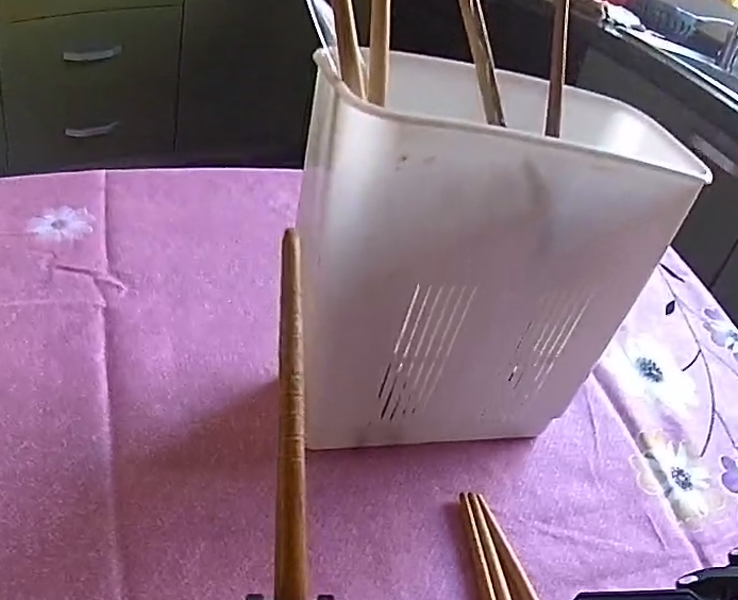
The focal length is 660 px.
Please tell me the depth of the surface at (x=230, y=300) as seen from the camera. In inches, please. Approximately 13.7 inches.
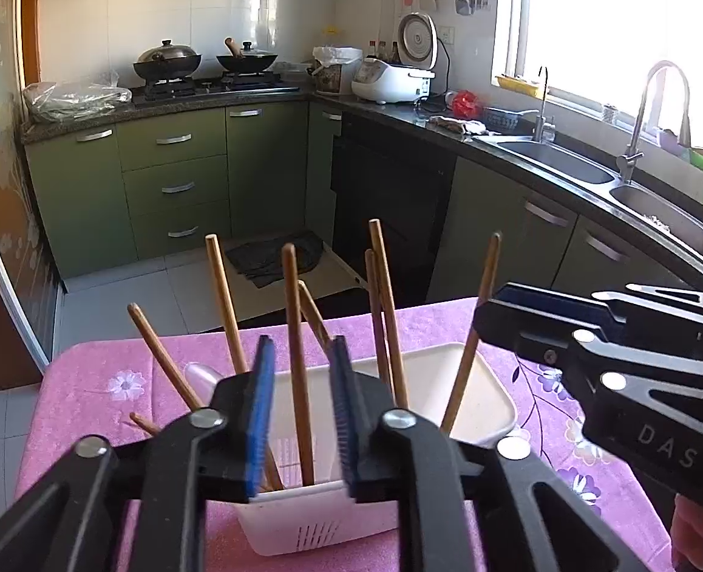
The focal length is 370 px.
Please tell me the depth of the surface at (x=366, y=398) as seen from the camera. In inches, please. Approximately 3.7 inches.
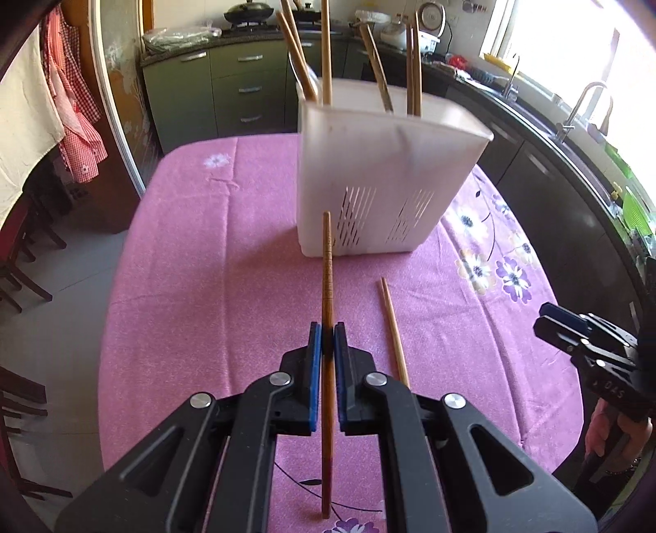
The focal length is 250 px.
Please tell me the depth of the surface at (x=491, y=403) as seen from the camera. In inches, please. Approximately 7.4 inches.
